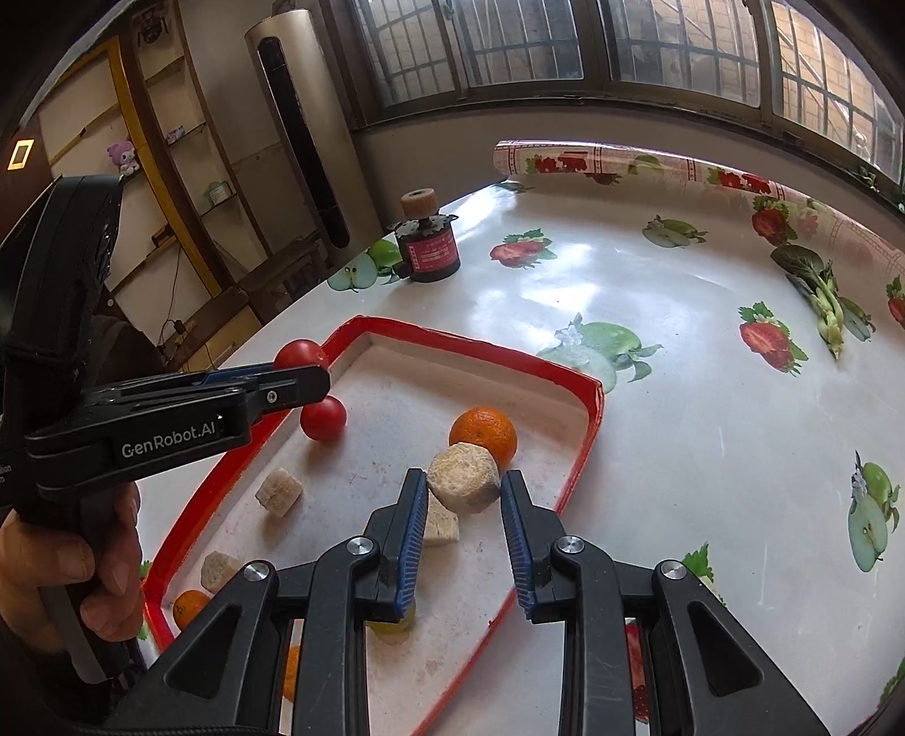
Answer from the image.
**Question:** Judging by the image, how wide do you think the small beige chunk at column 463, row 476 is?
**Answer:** The small beige chunk at column 463, row 476: about 0.025 m.

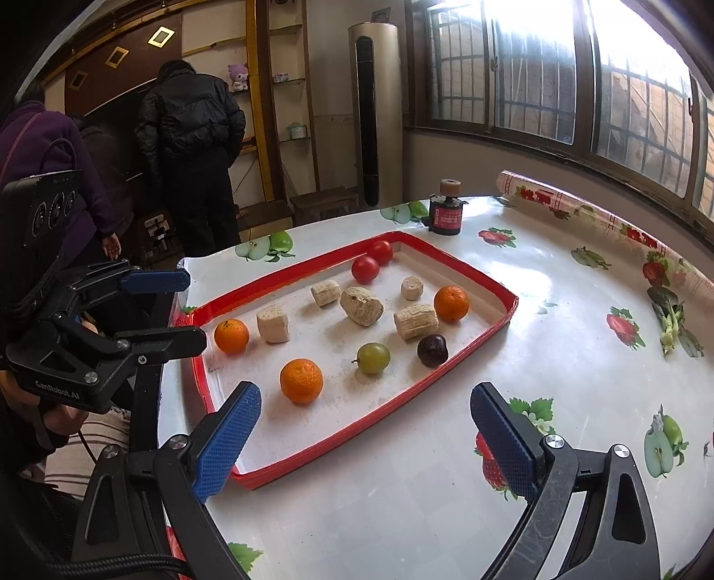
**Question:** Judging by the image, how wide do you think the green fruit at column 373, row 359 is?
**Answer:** The green fruit at column 373, row 359: about 0.028 m.

